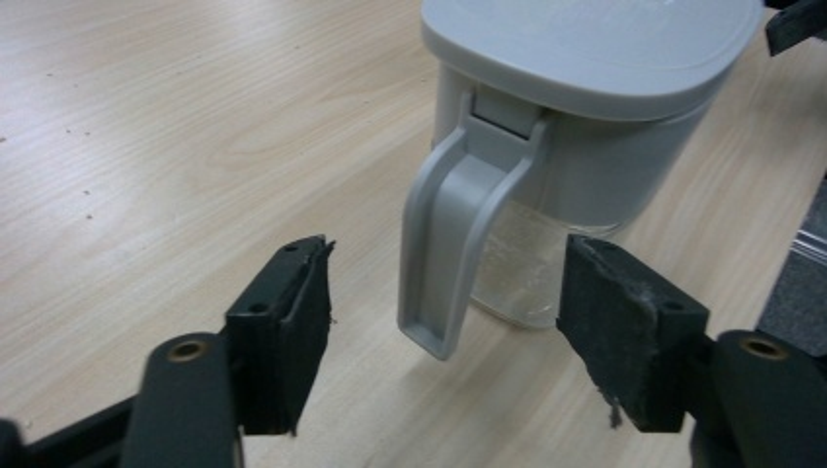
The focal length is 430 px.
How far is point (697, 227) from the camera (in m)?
0.216
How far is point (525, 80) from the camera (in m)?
0.091
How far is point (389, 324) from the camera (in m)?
0.180
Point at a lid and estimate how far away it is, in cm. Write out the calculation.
Location: (607, 59)
Opposite edges: (441, 60), (734, 60)
Size in the image = 734 - 441 = 293 px
Physical size ≈ 6.4 cm
Depth = focal length · physical size / size in the image = 430 · 6.4 / 293 = 9.4 cm
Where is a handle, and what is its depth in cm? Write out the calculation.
Location: (478, 164)
Opposite edges: (408, 199), (486, 235)
Size in the image = √((486 - 408)² + (235 - 199)²) = 86 px
Physical size ≈ 2.2 cm
Depth = focal length · physical size / size in the image = 430 · 2.2 / 86 = 11.0 cm
